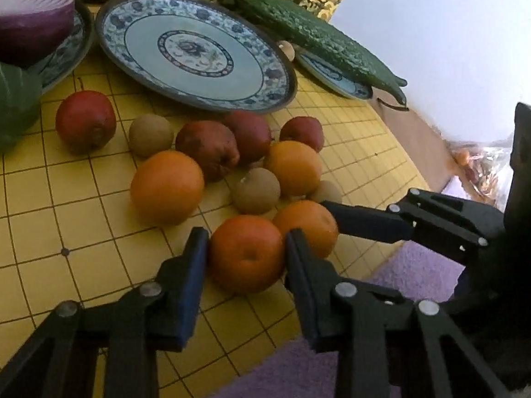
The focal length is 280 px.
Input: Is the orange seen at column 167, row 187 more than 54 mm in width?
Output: no
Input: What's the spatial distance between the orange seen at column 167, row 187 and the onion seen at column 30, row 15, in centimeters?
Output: Roughly 11.0 cm in a straight line.
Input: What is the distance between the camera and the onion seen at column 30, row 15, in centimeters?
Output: It's about 9.1 cm away.
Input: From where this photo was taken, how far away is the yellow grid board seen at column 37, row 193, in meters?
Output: Somewhere near 0.103 m.
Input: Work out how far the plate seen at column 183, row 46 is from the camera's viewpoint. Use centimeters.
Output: Somewhere near 21.6 cm.
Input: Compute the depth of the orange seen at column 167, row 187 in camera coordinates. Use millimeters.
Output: I'd say 111 mm.
